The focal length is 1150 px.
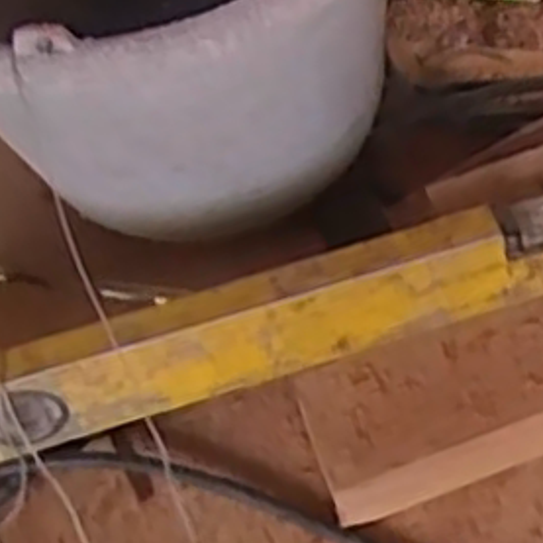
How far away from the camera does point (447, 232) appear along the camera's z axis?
49.3cm

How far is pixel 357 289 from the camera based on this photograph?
0.489 meters

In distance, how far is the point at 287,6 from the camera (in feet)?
1.386

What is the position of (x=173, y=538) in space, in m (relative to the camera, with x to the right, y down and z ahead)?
(-0.042, 0.117, 0.525)

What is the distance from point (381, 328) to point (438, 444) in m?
0.056

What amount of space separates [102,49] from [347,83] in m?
0.151

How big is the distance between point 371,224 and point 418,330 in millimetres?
92

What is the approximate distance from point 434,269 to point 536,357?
63mm

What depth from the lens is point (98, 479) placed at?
0.542m

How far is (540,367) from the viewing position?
50.1 centimetres

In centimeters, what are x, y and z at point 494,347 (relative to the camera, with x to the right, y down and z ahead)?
(10.0, 3.4, 51.0)

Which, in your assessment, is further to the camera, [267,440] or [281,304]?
[267,440]

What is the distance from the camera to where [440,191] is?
1.749ft

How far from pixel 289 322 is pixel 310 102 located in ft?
0.338

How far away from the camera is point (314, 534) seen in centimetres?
51.5

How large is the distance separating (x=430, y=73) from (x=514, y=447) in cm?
23.7

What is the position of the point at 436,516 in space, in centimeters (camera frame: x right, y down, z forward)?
(7.3, 10.8, 51.6)

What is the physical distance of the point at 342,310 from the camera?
1.622 ft

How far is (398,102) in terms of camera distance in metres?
0.626
